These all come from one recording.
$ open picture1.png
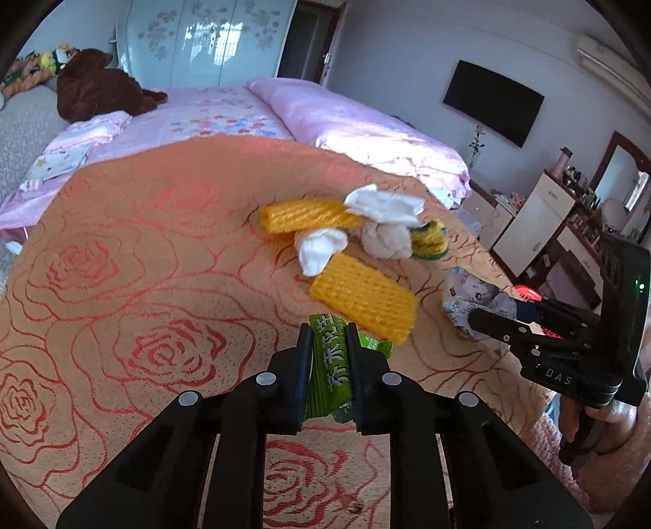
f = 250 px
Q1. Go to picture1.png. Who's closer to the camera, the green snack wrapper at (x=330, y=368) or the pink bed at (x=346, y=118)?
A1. The green snack wrapper

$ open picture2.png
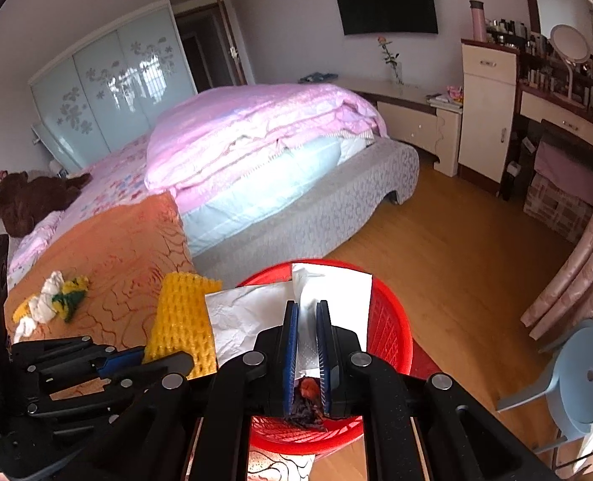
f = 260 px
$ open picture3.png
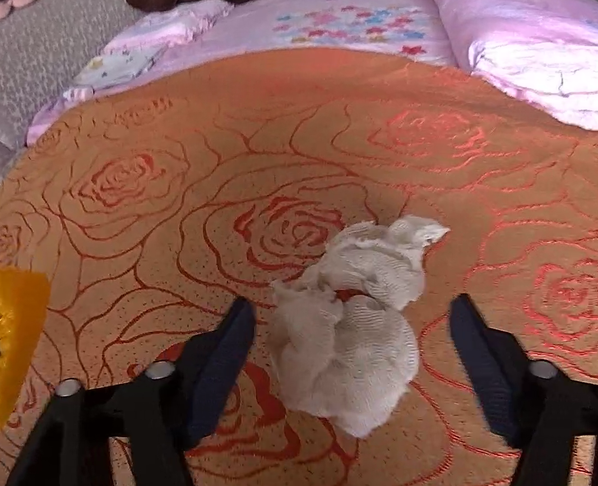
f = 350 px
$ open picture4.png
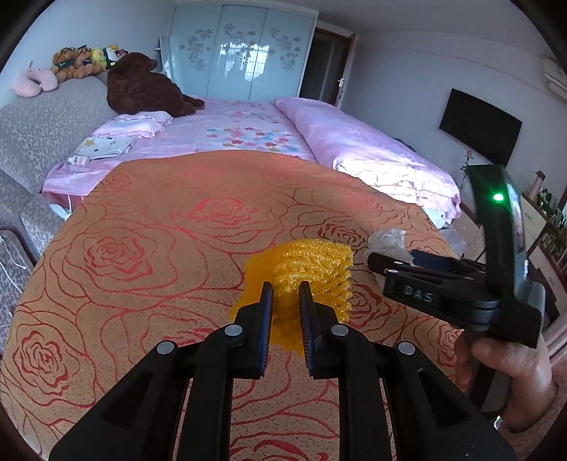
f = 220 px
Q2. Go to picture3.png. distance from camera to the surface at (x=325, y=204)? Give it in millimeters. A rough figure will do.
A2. 188 millimeters

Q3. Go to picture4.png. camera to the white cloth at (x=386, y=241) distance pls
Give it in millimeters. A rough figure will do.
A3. 225 millimeters

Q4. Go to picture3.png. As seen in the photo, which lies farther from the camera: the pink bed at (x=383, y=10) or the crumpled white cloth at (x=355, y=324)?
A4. The pink bed

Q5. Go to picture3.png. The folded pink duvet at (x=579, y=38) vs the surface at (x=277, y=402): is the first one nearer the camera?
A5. No

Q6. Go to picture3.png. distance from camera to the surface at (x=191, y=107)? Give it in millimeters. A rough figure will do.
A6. 283 millimeters

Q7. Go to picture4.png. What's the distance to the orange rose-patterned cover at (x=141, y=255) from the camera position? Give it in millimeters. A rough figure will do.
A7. 175 millimeters

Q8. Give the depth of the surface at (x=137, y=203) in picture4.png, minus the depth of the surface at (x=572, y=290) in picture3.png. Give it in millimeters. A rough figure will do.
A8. 96 millimeters

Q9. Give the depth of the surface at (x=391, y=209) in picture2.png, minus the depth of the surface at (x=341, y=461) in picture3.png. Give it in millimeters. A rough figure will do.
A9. 1037 millimeters

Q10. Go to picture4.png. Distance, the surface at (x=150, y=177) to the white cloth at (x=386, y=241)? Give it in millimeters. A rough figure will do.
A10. 329 millimeters

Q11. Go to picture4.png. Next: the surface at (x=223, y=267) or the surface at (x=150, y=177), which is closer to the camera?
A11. The surface at (x=223, y=267)

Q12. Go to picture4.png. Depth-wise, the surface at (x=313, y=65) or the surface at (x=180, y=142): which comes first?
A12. The surface at (x=180, y=142)

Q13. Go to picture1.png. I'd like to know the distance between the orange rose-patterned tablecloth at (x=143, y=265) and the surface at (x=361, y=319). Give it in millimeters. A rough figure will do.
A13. 170 millimeters

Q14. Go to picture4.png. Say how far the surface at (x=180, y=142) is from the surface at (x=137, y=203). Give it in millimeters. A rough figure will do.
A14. 680 millimeters

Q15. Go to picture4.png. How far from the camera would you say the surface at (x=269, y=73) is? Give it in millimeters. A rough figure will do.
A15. 2743 millimeters

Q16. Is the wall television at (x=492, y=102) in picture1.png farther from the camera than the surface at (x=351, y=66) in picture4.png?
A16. No

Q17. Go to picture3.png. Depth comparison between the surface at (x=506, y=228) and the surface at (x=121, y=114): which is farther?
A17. The surface at (x=121, y=114)

